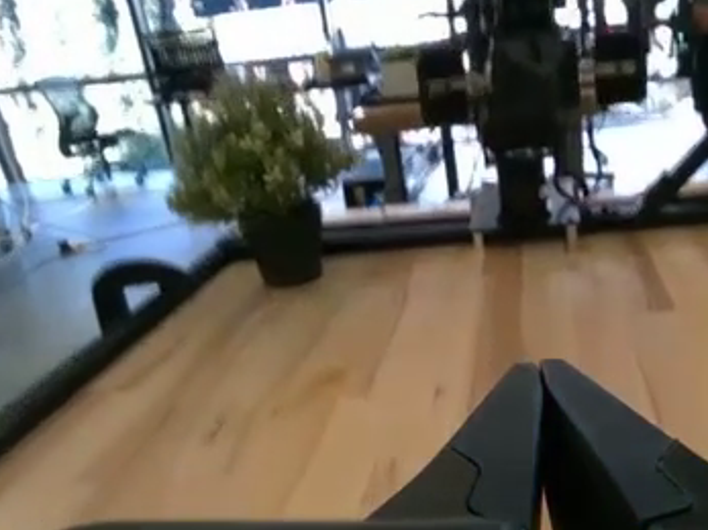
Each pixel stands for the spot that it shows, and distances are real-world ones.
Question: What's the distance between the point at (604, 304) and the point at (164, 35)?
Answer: ~4.24 meters

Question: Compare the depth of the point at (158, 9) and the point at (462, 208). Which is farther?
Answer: the point at (158, 9)

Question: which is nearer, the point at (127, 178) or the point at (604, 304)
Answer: the point at (604, 304)

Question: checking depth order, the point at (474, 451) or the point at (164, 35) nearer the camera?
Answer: the point at (474, 451)

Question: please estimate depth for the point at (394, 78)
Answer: ~2.10 meters

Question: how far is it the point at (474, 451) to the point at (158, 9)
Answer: ~4.63 meters

